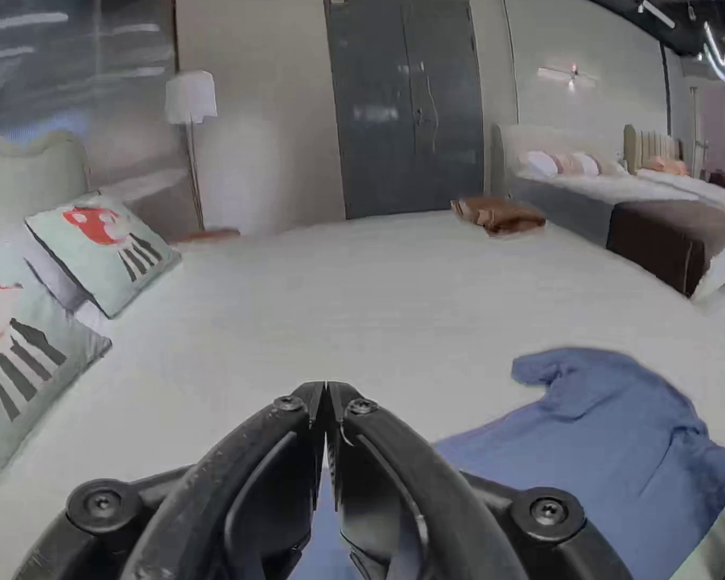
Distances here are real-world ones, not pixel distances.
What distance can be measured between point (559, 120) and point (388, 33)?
2104 millimetres

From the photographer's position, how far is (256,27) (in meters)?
1.852

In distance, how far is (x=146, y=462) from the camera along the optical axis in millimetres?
297

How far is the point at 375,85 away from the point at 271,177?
126.4 cm

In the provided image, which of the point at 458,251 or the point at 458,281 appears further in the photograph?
the point at 458,251

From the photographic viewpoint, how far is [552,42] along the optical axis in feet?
7.133

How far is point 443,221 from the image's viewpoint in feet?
3.771

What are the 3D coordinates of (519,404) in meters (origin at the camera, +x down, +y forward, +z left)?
(0.162, 0.376, -0.220)

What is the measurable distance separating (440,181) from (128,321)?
111.15 inches

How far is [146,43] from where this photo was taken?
133.3 cm

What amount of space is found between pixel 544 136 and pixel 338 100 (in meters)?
2.096

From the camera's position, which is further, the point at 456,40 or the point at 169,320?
the point at 456,40

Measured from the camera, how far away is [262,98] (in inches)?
85.41

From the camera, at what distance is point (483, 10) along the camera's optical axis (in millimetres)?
2001

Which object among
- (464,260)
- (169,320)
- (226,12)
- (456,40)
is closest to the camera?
(169,320)

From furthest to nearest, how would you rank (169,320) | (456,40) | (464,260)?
(456,40) → (464,260) → (169,320)

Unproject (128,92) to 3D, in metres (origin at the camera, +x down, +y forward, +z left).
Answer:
(-1.244, 1.261, 1.484)

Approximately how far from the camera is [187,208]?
220.5 cm

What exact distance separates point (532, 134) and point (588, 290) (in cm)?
268.2

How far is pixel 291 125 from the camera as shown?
91.66 inches

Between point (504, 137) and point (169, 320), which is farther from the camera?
point (504, 137)

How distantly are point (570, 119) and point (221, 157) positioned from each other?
3785 millimetres

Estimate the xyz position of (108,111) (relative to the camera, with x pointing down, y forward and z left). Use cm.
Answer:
(-98.7, 109.9, 143.2)
